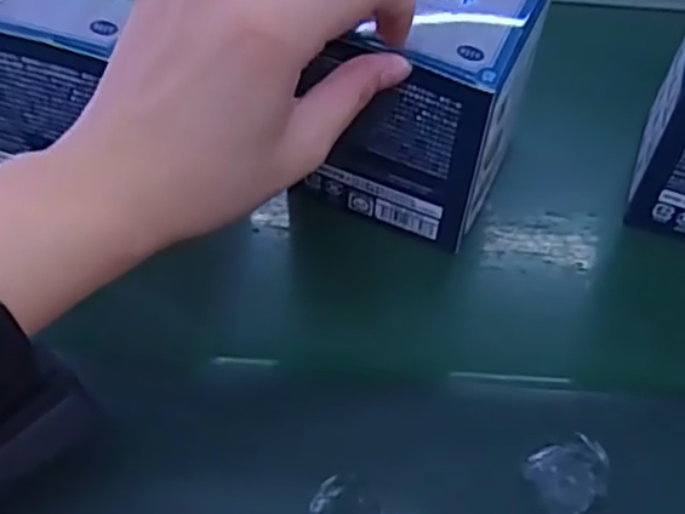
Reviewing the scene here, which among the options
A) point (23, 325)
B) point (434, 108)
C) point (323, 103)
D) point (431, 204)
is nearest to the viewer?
point (23, 325)

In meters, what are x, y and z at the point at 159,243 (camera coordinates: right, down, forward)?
(-0.053, -0.004, 0.234)

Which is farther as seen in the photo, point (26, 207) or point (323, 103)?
point (323, 103)

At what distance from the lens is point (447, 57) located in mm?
272

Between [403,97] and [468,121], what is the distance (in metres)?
0.025

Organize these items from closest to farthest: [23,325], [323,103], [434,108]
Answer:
[23,325]
[323,103]
[434,108]

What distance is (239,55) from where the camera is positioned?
0.706ft

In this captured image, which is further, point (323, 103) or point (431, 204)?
point (431, 204)

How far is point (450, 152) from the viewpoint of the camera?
0.965ft

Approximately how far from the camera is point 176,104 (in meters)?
0.220

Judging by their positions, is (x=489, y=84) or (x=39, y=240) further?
(x=489, y=84)

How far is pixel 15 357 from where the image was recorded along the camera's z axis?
21.5cm

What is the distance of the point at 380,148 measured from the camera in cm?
30.9

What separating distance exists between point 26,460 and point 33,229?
7.8 centimetres

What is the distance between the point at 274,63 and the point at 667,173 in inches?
7.32

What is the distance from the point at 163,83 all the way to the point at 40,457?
0.404ft

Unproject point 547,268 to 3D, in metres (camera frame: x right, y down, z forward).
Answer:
(0.087, 0.005, 0.334)

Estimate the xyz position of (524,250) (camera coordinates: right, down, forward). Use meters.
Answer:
(0.079, -0.003, 0.343)

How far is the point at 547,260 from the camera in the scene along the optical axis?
1.107ft

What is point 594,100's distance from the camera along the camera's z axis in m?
0.454

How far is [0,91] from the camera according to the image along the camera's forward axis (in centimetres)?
30.1

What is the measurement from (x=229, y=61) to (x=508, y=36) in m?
0.108

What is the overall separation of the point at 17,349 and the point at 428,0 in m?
0.180
